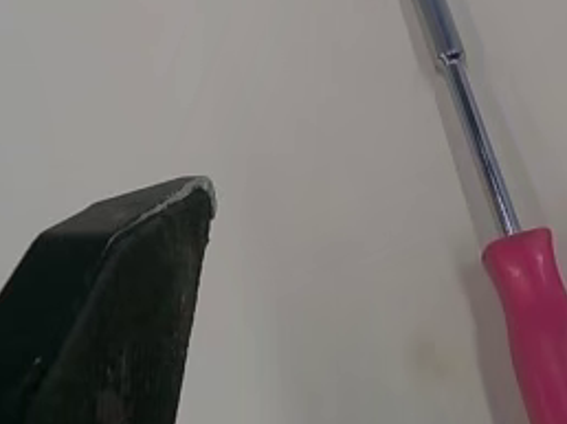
Say the depth of the driver seen at <537, 337>.
A) 0.21 meters
B) 0.10 meters
Answer: A) 0.21 meters
Where along the depth axis is pixel <150, 387>, counting from the camera?
A) 0.09 meters
B) 0.04 meters
C) 0.01 meters
D) 0.02 meters
Answer: A) 0.09 meters
What distance separates pixel <317, 383> from the camera?
A) 0.23 meters
B) 0.60 meters
C) 0.14 meters
D) 0.37 meters
Answer: A) 0.23 meters
Give the depth of pixel <464, 411> relative to the camera.
A) 0.10 meters
B) 0.22 meters
Answer: B) 0.22 meters
